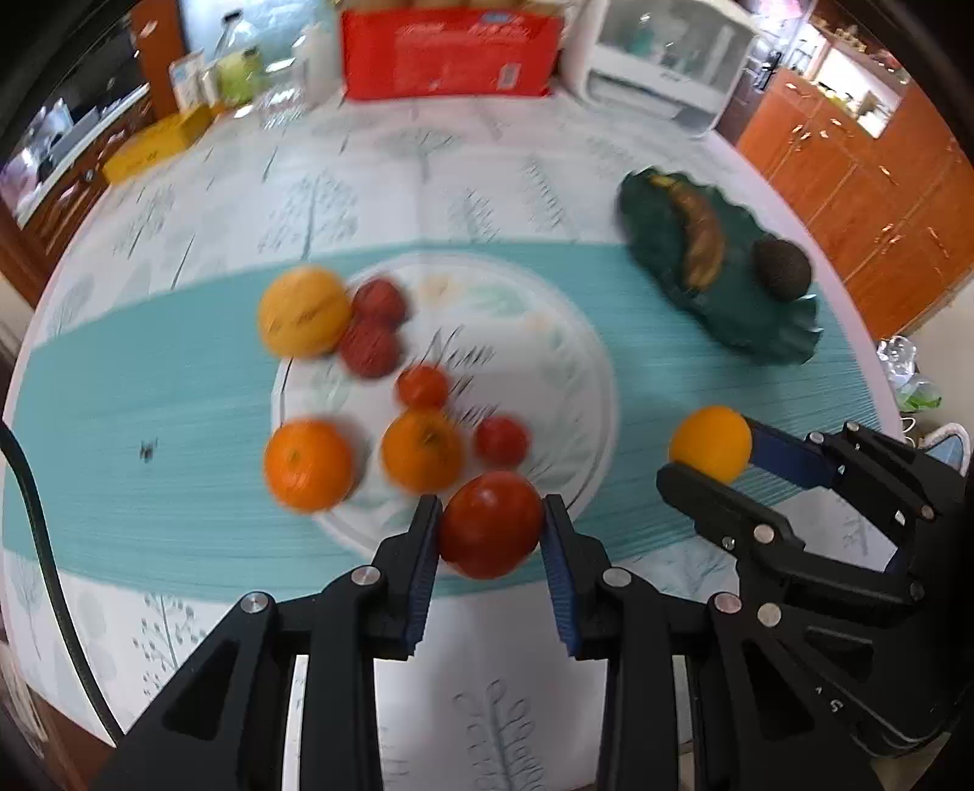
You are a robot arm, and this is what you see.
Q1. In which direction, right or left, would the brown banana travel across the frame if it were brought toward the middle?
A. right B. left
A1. B.

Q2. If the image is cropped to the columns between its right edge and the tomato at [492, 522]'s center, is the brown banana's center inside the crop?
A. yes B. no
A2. A.

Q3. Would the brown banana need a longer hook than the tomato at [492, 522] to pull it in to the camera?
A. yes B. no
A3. A.

